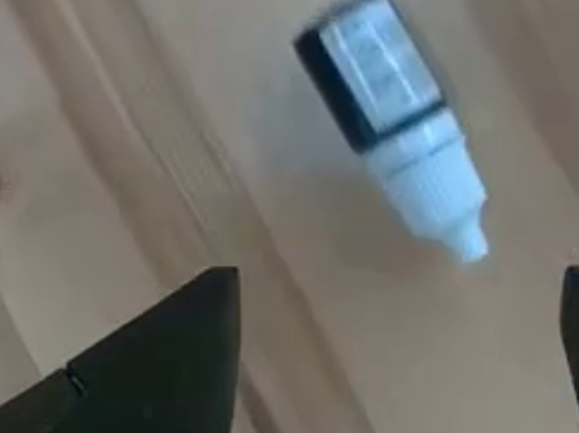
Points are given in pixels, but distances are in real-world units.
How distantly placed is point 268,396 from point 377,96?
6.6 cm

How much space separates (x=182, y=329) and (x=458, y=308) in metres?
0.073

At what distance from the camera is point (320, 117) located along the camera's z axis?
0.481 ft

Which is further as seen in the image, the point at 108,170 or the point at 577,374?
the point at 108,170

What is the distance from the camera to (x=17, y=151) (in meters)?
0.163

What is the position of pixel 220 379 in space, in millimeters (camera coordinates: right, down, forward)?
(-8, 20, 96)

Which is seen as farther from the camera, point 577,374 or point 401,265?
point 401,265

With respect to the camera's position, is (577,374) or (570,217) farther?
(570,217)

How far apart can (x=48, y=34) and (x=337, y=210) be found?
2.69 inches

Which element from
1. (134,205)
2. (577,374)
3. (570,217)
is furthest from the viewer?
(134,205)

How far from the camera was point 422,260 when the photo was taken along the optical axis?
14.5 cm

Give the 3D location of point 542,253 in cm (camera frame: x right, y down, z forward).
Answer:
(4.6, 0.7, 14.0)

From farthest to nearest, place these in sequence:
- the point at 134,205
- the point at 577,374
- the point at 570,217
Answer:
the point at 134,205, the point at 570,217, the point at 577,374

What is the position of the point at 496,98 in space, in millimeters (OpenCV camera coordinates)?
(38, -21, 138)

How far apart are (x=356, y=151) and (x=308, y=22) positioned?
0.029 metres

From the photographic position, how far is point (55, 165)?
0.161 metres

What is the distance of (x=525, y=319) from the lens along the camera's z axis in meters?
0.142

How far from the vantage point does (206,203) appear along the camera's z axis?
0.506ft

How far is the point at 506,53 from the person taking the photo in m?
0.137

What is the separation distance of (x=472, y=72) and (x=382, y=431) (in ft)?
0.233

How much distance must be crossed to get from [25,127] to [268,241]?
5.6cm

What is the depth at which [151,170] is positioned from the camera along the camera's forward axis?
6.15 inches

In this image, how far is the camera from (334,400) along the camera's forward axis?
0.153 meters
